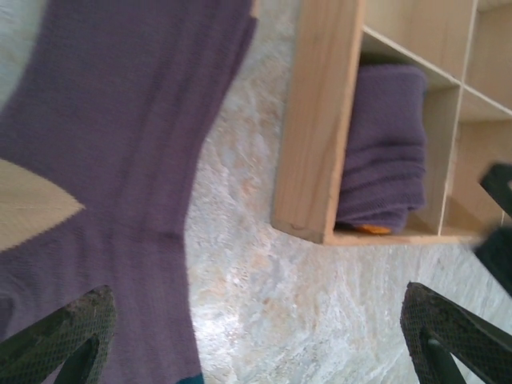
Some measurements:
Query: sideways + vertical offset from gripper axis to the sock located at (109,115)
Result: Aiming the tool tip at the sock located at (109,115) without moving forward requires 2.6 inches to the left and 1.6 inches up.
